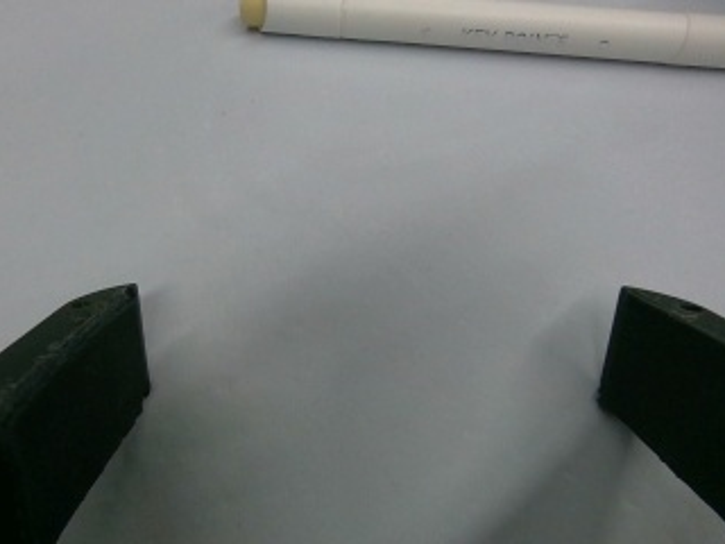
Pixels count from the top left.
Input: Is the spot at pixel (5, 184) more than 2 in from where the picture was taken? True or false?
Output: true
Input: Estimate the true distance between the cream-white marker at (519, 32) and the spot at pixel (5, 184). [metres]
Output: My estimate is 0.139 m.
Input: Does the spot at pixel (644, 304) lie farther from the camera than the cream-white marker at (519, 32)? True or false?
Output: false
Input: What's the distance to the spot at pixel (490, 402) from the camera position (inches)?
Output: The spot at pixel (490, 402) sits about 3.9 in away.
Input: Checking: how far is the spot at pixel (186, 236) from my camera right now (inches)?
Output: Roughly 4.4 in.
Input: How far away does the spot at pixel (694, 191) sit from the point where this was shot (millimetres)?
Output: I'd say 126 mm.
